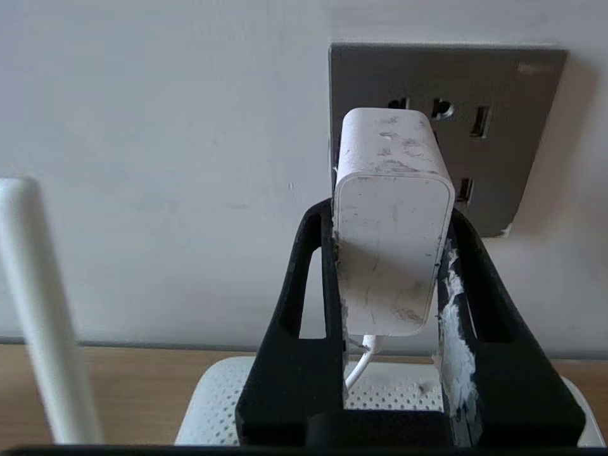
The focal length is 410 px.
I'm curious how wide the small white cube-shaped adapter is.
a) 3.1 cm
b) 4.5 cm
a
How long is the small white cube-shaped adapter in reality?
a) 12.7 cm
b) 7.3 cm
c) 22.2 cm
b
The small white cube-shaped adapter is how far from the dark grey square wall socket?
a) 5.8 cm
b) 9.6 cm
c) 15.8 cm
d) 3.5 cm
b
